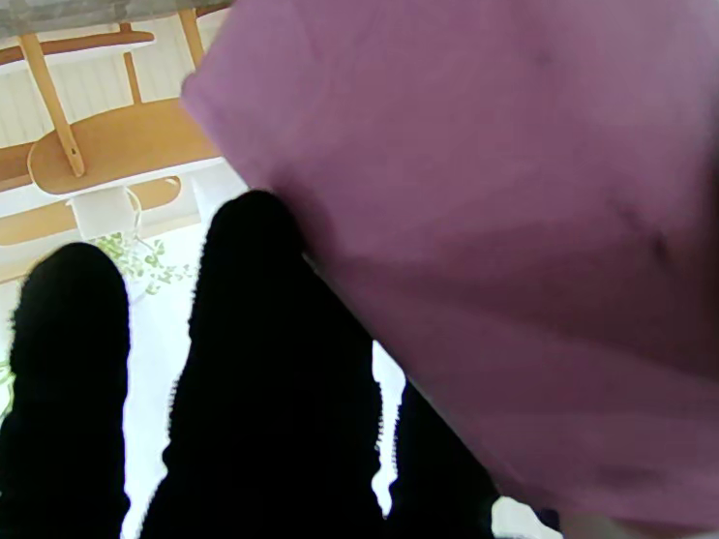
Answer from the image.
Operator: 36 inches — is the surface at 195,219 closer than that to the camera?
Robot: yes
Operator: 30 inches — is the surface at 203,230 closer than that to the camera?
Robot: yes
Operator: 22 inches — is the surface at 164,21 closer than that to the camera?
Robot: yes
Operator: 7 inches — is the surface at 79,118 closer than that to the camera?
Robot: no
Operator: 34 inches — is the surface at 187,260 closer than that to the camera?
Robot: yes
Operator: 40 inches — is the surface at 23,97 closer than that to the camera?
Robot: yes
